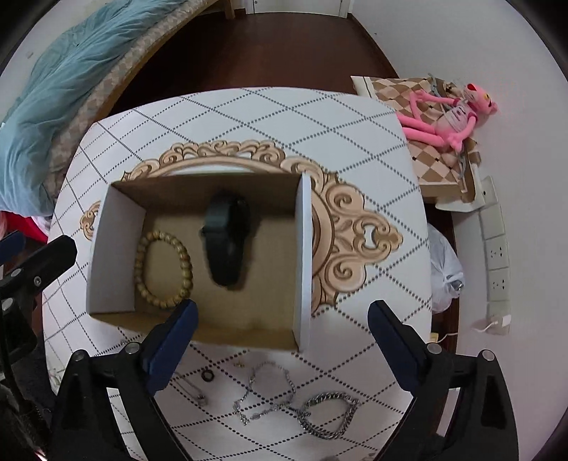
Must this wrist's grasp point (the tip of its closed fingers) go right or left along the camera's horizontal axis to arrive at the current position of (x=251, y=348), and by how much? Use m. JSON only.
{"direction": "left", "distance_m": 0.020}

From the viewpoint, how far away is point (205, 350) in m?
0.186

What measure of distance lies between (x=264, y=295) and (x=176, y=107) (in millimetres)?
299

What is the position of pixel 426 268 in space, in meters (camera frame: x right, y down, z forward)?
(0.161, 0.031, 0.204)

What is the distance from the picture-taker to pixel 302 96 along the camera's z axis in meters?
0.260

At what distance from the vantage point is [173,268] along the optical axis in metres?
0.203

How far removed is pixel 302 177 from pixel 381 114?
219 mm

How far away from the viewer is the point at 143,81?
2.971 ft

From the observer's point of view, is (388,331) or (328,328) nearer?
(388,331)

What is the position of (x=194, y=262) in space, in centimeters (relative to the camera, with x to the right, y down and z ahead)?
(-8.7, 2.2, 20.5)

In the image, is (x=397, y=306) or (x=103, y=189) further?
(x=103, y=189)

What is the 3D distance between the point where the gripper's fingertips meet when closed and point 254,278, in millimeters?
77

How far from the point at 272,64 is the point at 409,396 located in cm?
137.5

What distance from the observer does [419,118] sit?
0.521 m

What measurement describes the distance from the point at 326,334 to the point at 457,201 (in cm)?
59.6

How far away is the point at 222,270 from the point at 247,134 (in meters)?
0.170

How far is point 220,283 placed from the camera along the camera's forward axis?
178 mm

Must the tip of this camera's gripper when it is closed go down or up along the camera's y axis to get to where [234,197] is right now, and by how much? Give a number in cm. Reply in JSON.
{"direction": "up", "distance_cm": 7.2}

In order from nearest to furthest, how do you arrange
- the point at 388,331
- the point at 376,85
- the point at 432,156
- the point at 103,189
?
the point at 388,331, the point at 103,189, the point at 432,156, the point at 376,85

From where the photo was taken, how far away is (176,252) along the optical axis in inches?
8.15

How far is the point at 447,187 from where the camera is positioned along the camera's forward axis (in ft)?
1.547

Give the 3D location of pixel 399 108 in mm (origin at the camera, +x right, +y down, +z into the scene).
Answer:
(379, -429, 536)

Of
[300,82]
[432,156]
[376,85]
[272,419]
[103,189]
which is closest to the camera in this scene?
[272,419]

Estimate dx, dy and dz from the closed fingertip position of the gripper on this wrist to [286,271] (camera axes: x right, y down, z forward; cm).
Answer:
(0.3, -0.9, 7.3)

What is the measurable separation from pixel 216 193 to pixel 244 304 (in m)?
0.103

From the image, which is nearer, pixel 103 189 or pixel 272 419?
pixel 272 419

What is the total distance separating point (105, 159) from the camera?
24.1 cm
